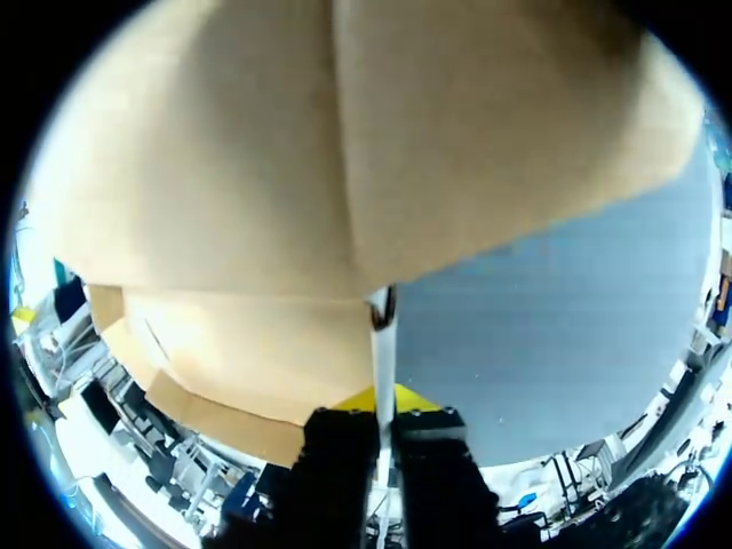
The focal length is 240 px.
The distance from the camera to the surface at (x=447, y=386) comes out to 0.158 m.
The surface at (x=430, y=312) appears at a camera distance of 0.139 m.
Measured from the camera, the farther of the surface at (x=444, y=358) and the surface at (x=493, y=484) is the surface at (x=493, y=484).
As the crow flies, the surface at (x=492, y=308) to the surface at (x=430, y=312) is 0.038 m.
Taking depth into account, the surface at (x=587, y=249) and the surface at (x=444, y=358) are 0.123 m apart.
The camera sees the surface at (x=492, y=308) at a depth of 0.134 m.
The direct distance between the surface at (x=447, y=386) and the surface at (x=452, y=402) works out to 0.019 m.
